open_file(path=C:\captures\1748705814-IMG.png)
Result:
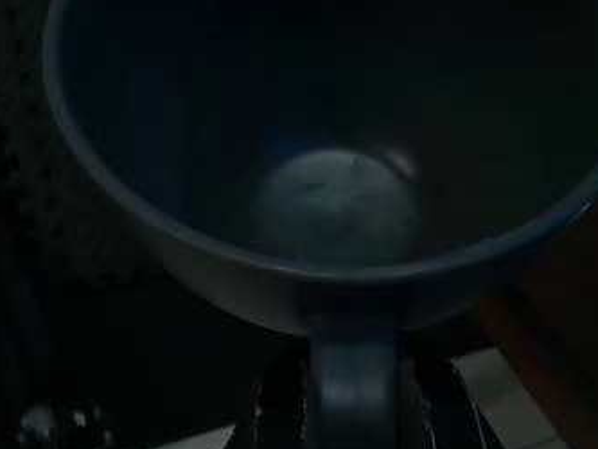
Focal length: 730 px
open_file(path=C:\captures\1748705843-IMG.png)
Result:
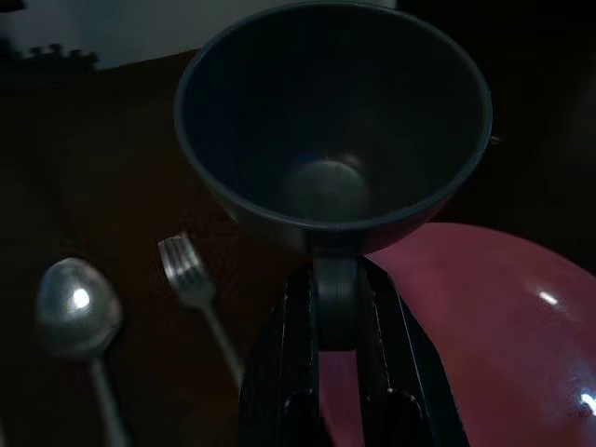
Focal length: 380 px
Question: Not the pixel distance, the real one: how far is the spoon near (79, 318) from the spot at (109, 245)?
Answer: 6.8 cm.

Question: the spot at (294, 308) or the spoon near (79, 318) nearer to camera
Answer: The spot at (294, 308).

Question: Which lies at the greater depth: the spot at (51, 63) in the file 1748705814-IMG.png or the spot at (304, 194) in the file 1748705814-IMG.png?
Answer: The spot at (304, 194) in the file 1748705814-IMG.png.

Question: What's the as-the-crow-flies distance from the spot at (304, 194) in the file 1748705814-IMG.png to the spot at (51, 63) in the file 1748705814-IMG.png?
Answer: 7.3 cm.

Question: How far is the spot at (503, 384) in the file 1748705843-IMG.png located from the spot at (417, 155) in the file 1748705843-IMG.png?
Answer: 17.2 cm.

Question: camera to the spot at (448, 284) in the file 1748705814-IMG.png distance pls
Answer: 9.1 cm.

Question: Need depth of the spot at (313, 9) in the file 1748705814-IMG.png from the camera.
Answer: 15.3 cm.

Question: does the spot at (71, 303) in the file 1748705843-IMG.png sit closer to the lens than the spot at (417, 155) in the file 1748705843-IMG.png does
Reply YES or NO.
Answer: NO.

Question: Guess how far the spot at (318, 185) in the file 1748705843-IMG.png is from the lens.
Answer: 16.0 cm.

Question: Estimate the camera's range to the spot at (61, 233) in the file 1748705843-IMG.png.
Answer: 30.7 cm.

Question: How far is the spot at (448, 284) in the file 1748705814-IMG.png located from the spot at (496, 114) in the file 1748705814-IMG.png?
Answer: 6.6 cm.

